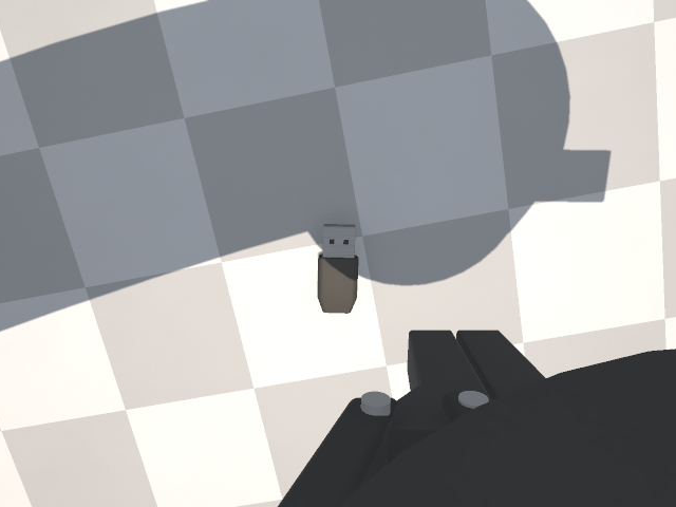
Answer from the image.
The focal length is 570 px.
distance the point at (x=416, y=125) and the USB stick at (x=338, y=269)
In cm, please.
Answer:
6.0
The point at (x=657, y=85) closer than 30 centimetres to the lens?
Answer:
yes
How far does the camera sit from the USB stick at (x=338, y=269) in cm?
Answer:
21.4
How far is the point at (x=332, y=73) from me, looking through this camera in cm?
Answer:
20.1
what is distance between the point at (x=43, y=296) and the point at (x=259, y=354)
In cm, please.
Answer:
8.8
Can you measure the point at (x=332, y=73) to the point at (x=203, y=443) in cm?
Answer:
16.0
